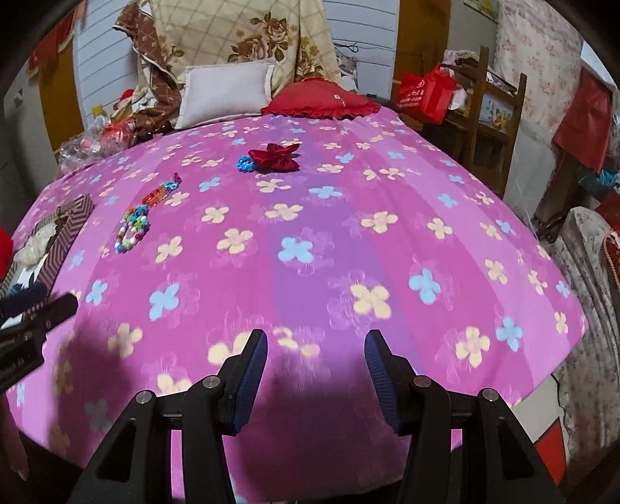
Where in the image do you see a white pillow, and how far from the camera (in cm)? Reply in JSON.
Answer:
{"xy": [224, 92], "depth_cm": 72.1}

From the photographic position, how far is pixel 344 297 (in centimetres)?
20.8

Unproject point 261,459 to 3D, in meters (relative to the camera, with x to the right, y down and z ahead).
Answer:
(-0.034, 0.123, 0.122)

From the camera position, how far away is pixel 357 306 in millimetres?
202

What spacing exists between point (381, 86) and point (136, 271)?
142.3 centimetres

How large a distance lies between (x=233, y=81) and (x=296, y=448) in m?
1.16

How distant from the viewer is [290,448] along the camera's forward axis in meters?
0.13

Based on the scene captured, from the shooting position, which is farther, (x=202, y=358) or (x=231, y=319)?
(x=231, y=319)

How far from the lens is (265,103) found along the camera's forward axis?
77.6 centimetres

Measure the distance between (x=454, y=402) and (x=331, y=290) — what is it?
0.509 ft

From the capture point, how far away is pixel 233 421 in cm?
6.0

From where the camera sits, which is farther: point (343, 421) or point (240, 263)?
point (240, 263)

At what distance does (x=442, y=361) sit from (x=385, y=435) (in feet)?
0.25

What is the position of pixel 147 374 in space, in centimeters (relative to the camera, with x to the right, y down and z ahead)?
(-13.8, 8.3, 15.1)

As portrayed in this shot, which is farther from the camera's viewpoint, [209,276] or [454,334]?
[209,276]

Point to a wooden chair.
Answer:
(479, 95)

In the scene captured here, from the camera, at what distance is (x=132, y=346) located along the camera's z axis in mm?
166

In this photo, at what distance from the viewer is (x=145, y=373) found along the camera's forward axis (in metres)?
0.15

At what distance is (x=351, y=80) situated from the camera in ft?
2.95

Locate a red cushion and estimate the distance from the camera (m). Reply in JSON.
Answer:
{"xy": [321, 103], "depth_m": 0.613}
